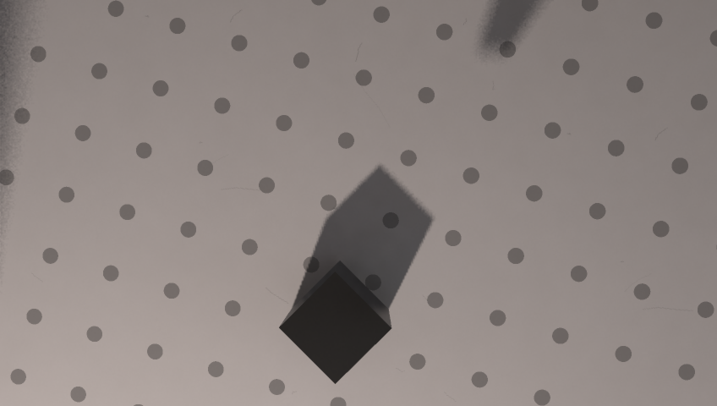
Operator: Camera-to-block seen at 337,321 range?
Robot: In this image, the depth of the block seen at 337,321 is roughly 8.8 inches.
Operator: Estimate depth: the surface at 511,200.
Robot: The surface at 511,200 sits 10.1 inches from the camera.
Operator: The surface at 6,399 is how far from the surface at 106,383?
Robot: The surface at 106,383 and the surface at 6,399 are 2.2 inches apart.
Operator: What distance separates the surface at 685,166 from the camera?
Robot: The range from the camera to the surface at 685,166 is 10.0 inches.
